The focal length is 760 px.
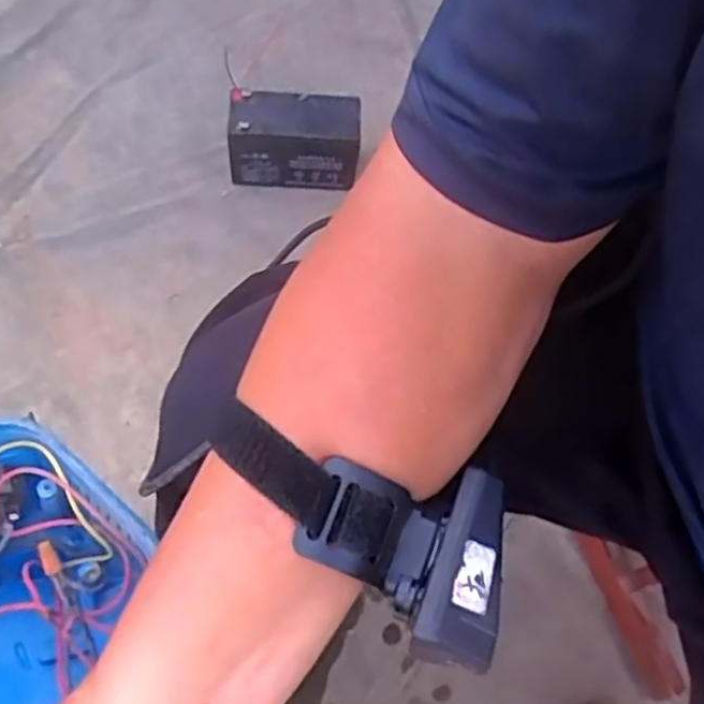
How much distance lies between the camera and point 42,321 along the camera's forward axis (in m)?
0.827

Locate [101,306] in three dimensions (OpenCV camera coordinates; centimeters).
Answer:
(-27.9, -5.1, 84.0)

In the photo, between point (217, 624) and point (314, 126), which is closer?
point (217, 624)

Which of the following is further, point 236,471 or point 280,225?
point 280,225

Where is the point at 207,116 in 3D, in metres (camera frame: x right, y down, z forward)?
(-0.179, -0.292, 0.936)

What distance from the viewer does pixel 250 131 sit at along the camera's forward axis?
0.824 metres

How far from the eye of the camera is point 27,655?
0.415 metres

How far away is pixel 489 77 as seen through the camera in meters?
0.235

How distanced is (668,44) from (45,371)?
749 mm

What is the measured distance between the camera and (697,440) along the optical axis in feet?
0.985

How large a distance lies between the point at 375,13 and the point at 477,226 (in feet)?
2.827

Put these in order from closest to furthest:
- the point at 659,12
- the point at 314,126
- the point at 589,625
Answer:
the point at 659,12
the point at 589,625
the point at 314,126

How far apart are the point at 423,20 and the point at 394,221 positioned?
33.85 inches

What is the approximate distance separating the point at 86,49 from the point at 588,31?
0.932m

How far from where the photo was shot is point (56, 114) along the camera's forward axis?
3.136 ft

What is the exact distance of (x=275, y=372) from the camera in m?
0.282

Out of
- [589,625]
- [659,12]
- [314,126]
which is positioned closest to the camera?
[659,12]

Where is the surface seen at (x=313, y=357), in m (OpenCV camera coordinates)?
(-0.014, 0.002, 0.276)

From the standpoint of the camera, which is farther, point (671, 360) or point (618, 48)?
point (671, 360)

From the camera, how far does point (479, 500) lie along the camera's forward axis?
291mm

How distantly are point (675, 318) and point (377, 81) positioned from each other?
77.2cm

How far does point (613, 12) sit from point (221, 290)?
0.712 m

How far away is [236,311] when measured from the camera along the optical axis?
1.312 feet
